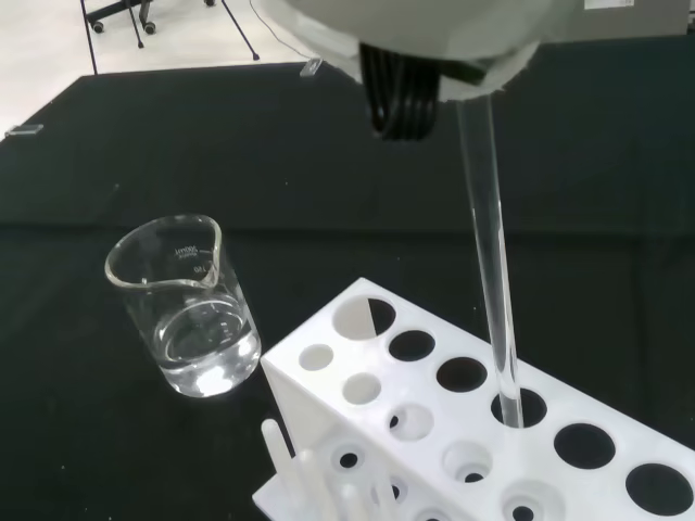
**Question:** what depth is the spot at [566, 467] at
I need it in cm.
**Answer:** 24.1 cm from the camera.

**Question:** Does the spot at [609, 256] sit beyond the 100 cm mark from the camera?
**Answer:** no

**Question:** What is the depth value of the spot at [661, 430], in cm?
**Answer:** Approximately 34.9 cm.

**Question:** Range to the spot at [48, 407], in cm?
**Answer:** About 44.1 cm.

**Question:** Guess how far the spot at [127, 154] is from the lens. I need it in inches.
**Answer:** Its depth is about 28.0 in.

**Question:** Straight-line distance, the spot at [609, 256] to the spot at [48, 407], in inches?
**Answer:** Best guess: 15.3 in.

